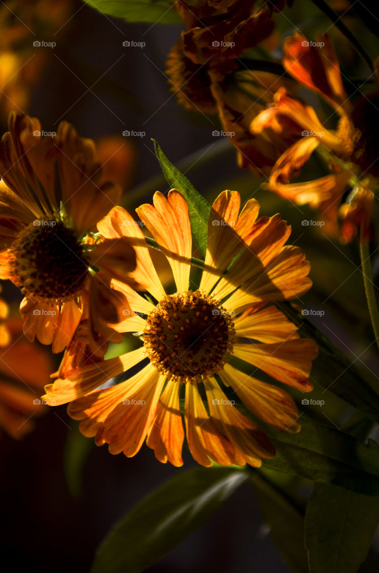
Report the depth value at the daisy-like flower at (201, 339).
roughly 13.8 centimetres

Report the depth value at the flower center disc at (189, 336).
roughly 13.9 centimetres

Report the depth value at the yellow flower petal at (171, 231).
roughly 12.9 centimetres

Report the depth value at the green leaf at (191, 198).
roughly 13.4 centimetres

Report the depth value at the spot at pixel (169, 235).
roughly 13.0 centimetres

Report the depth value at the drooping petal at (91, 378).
roughly 13.4 centimetres

